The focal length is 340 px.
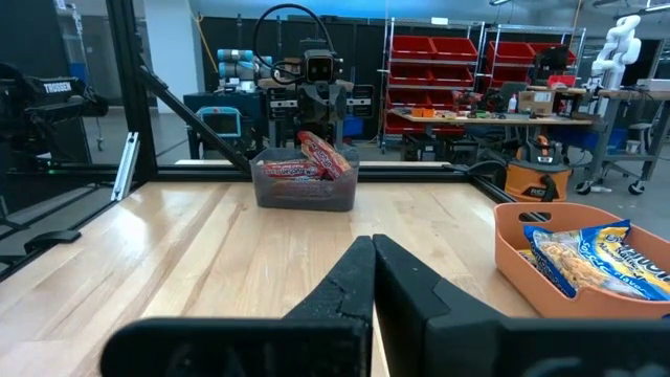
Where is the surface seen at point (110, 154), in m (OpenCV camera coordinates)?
(-2.303, -0.364, 3.410)

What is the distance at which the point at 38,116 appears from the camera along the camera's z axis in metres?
0.646

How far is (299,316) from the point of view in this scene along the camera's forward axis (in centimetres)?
5.7

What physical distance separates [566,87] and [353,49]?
2409mm

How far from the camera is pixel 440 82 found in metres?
3.886

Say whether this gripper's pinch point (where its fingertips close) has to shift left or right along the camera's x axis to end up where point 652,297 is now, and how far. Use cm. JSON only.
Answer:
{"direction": "right", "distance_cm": 26.2}

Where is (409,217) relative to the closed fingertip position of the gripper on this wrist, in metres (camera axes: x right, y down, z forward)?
(0.117, 0.029, 0.477)

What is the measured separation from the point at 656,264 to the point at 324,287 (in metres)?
0.435

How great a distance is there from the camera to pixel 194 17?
13.727 ft

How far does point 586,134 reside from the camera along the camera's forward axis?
314.3 cm

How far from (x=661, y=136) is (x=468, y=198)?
3617 millimetres

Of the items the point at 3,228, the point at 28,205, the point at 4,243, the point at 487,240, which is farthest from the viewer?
the point at 28,205

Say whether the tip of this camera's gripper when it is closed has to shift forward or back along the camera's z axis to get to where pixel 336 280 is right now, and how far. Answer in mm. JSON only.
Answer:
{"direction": "back", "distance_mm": 37}

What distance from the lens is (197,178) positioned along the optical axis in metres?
0.729

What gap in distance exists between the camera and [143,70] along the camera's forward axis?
644mm

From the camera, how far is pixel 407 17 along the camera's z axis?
4.362 meters

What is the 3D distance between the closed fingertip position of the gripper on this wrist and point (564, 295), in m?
0.299

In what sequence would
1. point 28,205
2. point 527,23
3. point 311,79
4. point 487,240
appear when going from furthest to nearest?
point 527,23
point 28,205
point 311,79
point 487,240

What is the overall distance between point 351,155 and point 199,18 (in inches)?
173.81

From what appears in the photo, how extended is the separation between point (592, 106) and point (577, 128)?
0.282 meters

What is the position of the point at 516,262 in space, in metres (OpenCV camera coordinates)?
(0.202, 0.081, 0.376)

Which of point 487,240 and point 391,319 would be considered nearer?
point 391,319

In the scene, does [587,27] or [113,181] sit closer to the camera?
[113,181]

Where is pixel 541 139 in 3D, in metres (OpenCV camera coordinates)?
(1.581, -0.388, 2.579)

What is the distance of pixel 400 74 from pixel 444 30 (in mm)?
765

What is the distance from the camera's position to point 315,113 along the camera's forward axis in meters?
0.565

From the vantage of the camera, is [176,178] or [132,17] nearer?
[132,17]
